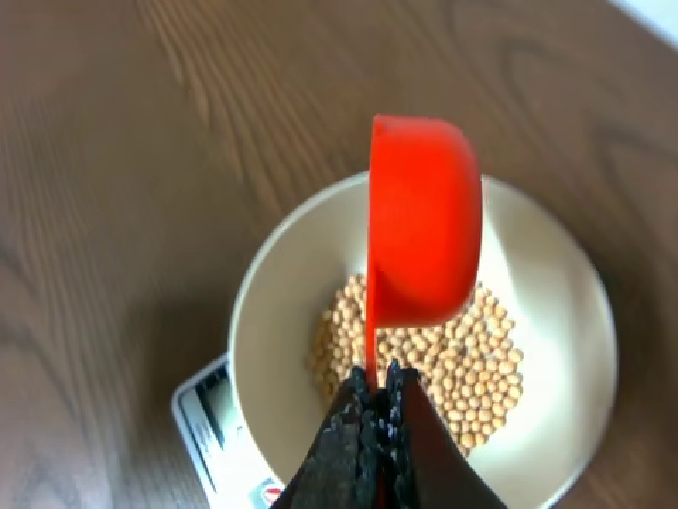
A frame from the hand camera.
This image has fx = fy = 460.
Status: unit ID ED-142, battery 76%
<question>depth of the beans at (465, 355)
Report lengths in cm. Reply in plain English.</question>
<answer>The beans at (465, 355) is at a depth of 24.6 centimeters.</answer>
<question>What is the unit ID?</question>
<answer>ED-142</answer>
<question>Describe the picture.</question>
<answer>A dark gripper holds a red scoop over a white bowl containing small round beige beans on a brown wood-grain surface.</answer>
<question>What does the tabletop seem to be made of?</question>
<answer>It seems to be made of wood, or something with a wood-grain finish.</answer>
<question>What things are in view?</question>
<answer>A red scoop held by a dark gripper, a white bowl of round beige beans, and a partly hidden white and grey object on a brown wood-grain surface.</answer>
